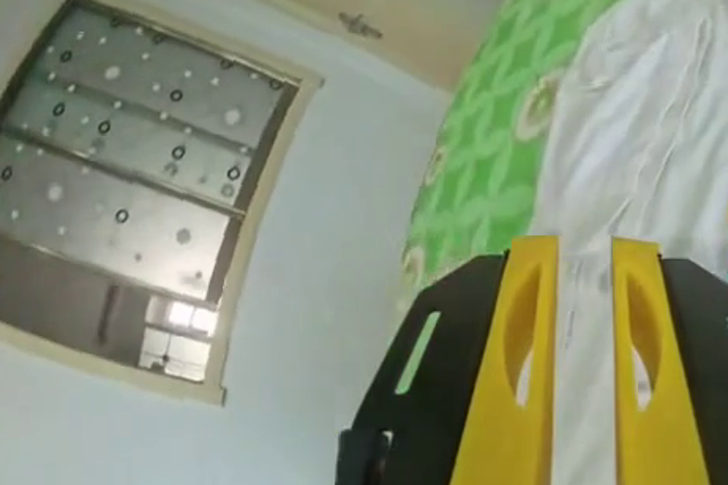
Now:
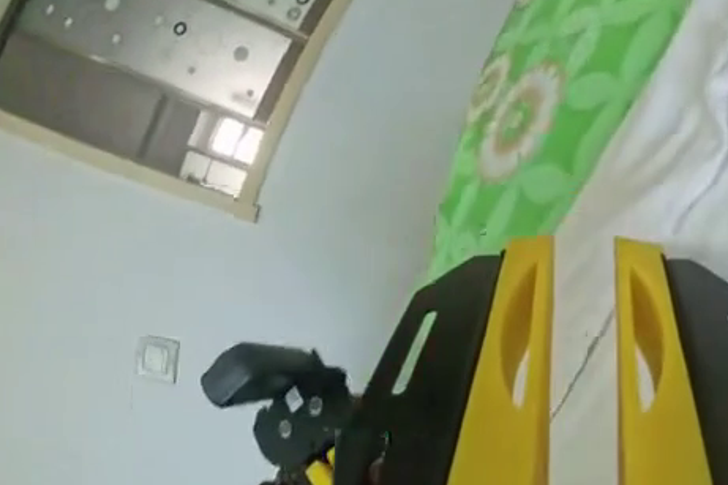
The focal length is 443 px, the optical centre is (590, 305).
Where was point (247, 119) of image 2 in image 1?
[198, 301]
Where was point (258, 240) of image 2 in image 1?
[227, 424]
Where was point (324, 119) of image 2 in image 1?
[273, 291]
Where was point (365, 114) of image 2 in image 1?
[311, 280]
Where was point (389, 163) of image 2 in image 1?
[342, 324]
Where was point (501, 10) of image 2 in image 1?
[421, 155]
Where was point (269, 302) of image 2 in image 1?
[251, 477]
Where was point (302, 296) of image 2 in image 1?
[282, 466]
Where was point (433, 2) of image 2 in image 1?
[356, 160]
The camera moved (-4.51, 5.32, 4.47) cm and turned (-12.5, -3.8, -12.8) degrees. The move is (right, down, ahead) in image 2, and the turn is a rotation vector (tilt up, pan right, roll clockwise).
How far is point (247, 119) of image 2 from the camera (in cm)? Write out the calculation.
Same point in image 1: (198, 301)
Lens distortion: too large to triangulate
Depth ≈ 108.4 cm
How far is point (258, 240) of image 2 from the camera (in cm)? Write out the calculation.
Same point in image 1: (227, 424)
Lens distortion: too large to triangulate
Depth ≈ 113.9 cm
